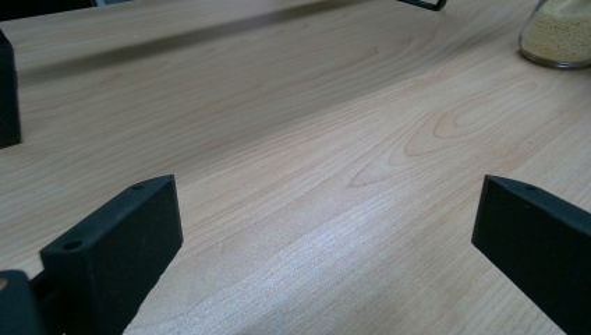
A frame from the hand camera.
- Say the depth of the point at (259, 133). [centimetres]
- 14.1 centimetres
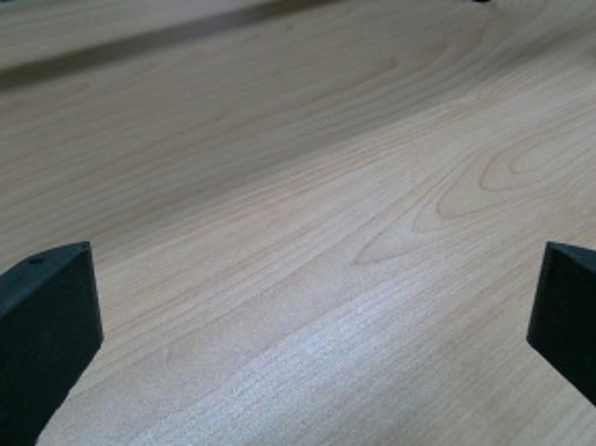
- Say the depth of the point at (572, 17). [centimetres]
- 28.4 centimetres
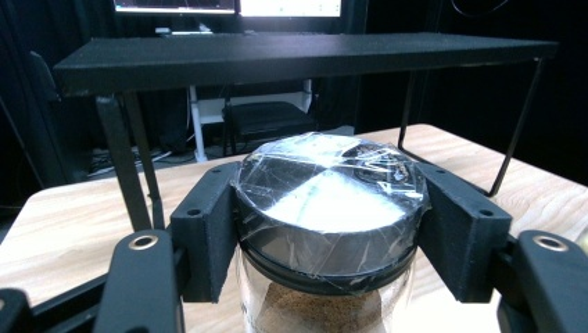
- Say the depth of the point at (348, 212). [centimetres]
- 7.2 centimetres
